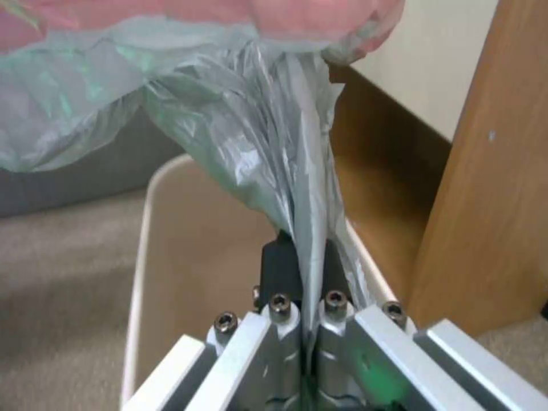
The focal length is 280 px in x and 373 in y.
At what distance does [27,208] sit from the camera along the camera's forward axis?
645mm

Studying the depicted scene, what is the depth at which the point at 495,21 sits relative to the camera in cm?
23.7

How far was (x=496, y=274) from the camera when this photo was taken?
0.423 metres

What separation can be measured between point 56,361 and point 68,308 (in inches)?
3.15

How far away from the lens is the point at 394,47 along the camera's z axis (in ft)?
1.138

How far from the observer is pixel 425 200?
602mm

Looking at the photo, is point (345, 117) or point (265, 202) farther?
point (345, 117)

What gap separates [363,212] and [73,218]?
2.178 feet

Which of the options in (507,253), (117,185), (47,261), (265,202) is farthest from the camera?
(117,185)

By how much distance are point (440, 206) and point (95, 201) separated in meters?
0.727

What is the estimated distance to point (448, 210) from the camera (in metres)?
0.325

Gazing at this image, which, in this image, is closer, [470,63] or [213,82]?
[213,82]

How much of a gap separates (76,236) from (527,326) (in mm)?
927

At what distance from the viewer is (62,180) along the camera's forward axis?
2.101ft

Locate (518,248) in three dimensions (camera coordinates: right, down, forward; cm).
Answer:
(36.0, 4.5, 40.7)

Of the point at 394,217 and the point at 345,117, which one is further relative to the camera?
the point at 345,117

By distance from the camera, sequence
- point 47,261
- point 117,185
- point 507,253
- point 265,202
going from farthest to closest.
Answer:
1. point 117,185
2. point 47,261
3. point 507,253
4. point 265,202

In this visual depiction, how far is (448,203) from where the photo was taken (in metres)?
0.320

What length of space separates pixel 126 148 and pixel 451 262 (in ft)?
2.184

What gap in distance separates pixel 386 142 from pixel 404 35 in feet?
1.395

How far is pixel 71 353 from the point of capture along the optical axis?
434 mm

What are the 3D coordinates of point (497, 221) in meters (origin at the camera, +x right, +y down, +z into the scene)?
(0.293, 0.014, 0.362)

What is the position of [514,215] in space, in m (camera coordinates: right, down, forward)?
(0.320, 0.008, 0.367)
